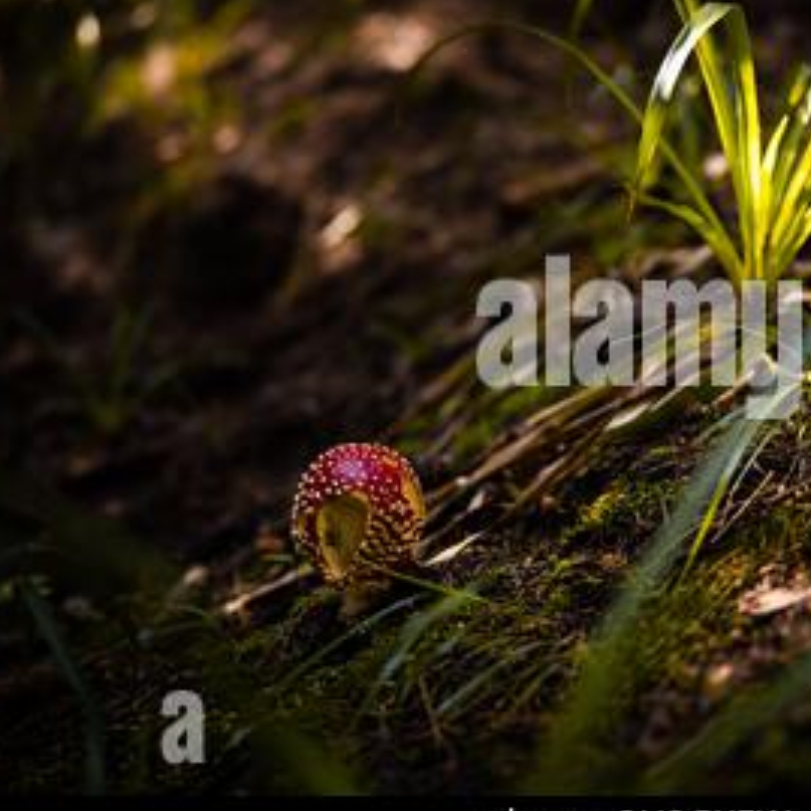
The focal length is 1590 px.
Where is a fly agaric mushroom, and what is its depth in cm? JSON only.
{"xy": [357, 514], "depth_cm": 70.6}
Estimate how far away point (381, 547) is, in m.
0.720
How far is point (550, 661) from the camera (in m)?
0.647
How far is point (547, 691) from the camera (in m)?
0.633
